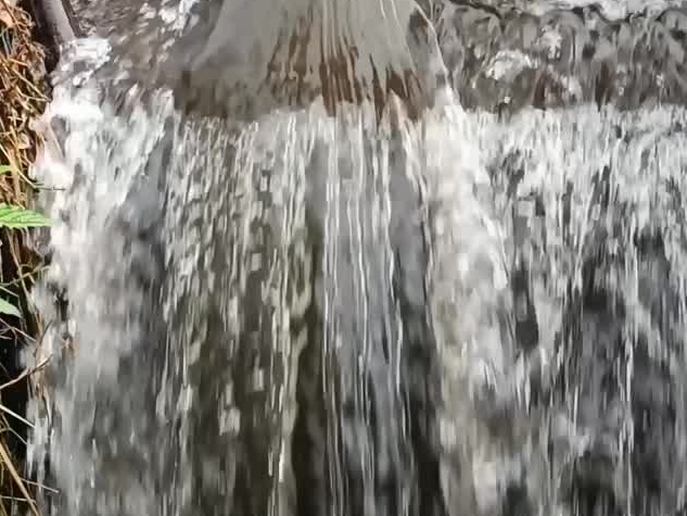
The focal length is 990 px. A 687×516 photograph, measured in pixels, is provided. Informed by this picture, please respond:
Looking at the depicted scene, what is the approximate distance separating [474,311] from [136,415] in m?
0.94

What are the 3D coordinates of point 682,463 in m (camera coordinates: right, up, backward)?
(0.88, -0.53, -2.50)

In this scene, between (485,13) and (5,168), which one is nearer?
(5,168)

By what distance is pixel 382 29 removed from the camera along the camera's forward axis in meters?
2.94

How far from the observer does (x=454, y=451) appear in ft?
8.50

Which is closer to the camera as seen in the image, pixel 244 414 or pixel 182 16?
pixel 244 414

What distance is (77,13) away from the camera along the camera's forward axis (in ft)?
10.5

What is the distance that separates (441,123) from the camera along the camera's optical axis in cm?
272

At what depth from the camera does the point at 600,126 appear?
2.64 m

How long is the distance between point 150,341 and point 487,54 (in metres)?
1.24

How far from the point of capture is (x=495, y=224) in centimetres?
260

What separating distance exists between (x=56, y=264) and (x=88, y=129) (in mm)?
409

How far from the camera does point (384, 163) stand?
267 centimetres

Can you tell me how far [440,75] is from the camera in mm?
2818

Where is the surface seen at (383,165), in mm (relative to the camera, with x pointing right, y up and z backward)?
(110, 249, -2664)

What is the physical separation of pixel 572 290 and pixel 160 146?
48.1 inches

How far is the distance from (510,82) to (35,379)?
1.51 m

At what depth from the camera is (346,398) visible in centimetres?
259

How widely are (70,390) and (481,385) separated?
1085mm

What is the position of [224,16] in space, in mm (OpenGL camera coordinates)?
(-367, 750, -3107)
